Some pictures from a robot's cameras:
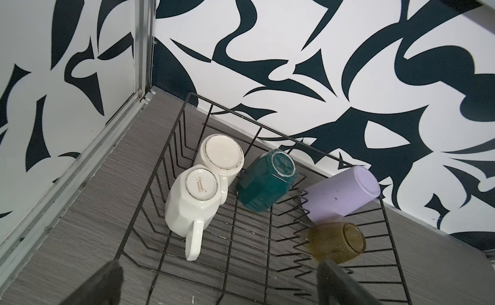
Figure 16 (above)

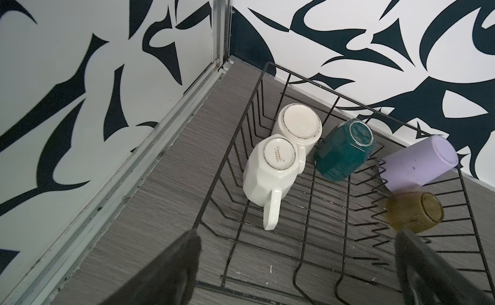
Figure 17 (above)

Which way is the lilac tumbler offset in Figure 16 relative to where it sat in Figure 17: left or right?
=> left
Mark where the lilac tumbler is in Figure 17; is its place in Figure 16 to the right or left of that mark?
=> left
